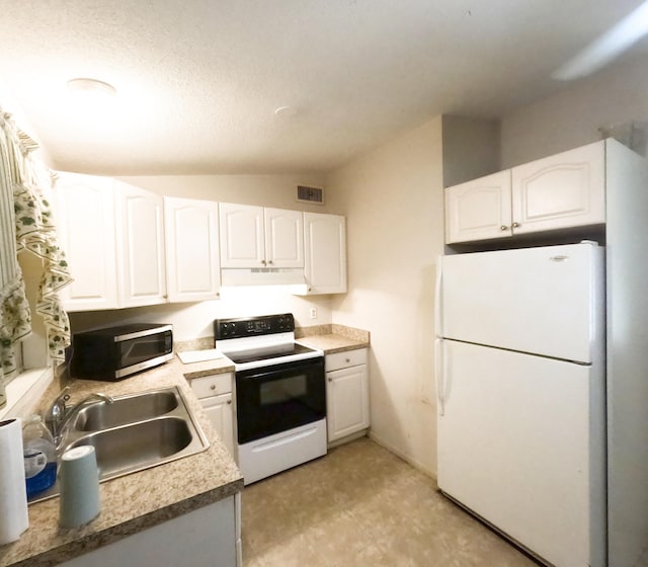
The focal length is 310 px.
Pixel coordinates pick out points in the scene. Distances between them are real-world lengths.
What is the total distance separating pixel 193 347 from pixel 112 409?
96 cm

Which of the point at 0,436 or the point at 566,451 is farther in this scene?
the point at 566,451

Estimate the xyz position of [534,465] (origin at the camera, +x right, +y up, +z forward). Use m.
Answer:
(1.03, -0.89, 1.51)

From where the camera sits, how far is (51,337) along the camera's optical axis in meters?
1.33

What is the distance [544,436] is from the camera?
1.47m

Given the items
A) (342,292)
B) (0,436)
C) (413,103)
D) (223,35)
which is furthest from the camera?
(342,292)

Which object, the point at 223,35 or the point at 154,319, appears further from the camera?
the point at 154,319

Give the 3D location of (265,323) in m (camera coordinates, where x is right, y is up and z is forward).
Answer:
(-0.52, -0.36, 2.78)

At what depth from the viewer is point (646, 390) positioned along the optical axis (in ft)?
5.13

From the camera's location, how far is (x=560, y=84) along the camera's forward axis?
180 centimetres

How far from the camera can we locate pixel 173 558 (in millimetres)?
856

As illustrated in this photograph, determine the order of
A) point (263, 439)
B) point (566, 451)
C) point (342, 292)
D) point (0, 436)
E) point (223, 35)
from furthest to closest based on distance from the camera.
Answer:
point (342, 292) → point (263, 439) → point (566, 451) → point (223, 35) → point (0, 436)

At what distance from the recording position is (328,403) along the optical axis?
258 cm

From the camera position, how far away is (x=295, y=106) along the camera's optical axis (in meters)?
1.72

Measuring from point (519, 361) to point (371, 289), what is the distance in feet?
4.42

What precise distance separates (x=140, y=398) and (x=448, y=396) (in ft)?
5.83

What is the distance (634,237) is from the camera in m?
1.46

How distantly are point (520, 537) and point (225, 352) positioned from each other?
2.18 m

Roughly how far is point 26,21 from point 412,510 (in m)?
2.87

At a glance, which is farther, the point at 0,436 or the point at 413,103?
the point at 413,103

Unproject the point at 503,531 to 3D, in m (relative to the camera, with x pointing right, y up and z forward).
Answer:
(0.97, -1.33, 1.67)

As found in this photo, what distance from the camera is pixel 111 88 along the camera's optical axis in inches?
54.2

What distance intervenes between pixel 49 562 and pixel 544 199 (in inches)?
86.4
